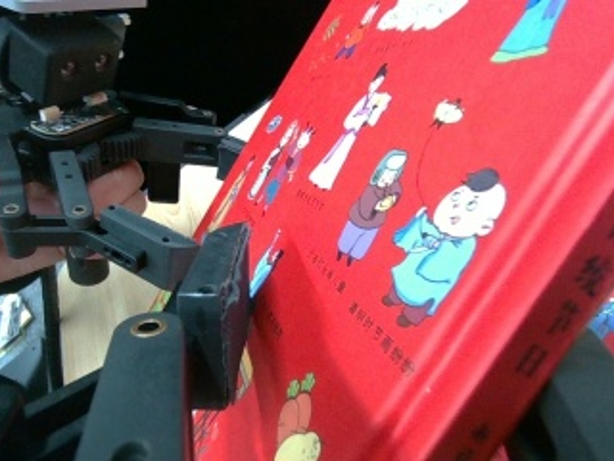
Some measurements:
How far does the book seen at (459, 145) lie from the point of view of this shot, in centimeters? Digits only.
6.6

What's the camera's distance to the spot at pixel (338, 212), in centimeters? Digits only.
8.8

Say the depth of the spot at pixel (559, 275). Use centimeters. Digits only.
4.8

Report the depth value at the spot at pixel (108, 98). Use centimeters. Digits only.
21.0

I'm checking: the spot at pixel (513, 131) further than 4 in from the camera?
no

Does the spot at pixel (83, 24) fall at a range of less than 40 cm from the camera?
yes

